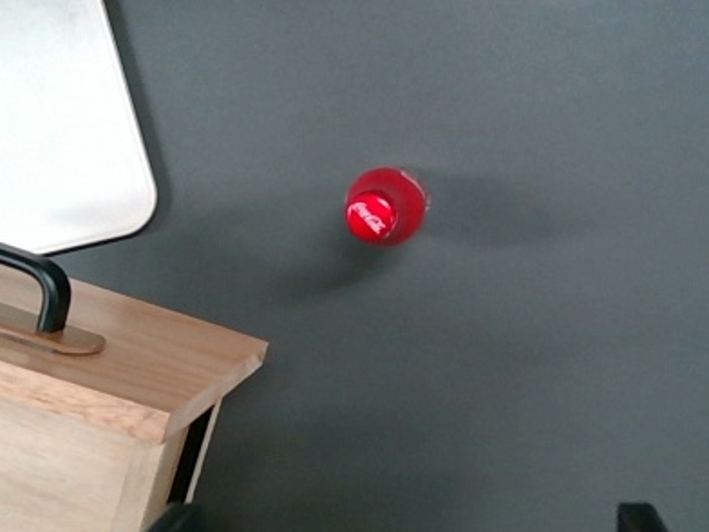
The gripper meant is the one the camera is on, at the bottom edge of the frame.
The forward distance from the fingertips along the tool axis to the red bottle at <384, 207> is 25 cm.
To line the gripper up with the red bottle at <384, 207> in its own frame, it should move 3 cm left and 6 cm up.
